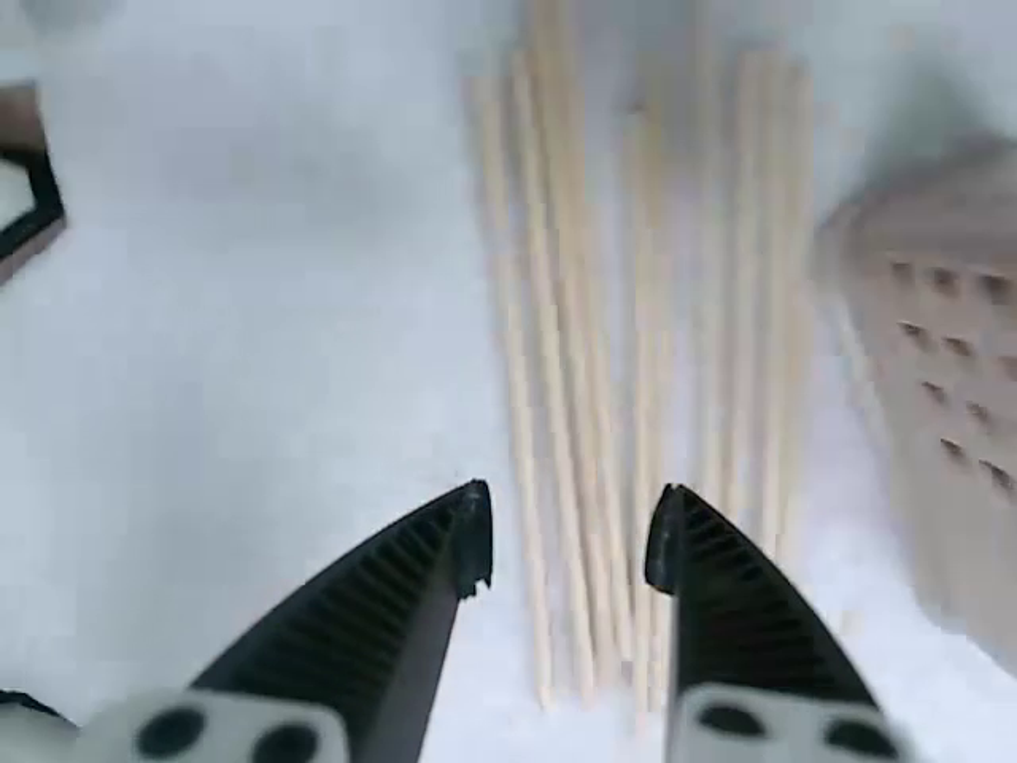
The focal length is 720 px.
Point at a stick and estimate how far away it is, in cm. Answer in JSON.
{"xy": [488, 107], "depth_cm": 18.9}
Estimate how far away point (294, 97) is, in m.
0.184
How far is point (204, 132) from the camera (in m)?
0.184
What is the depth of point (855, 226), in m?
0.203
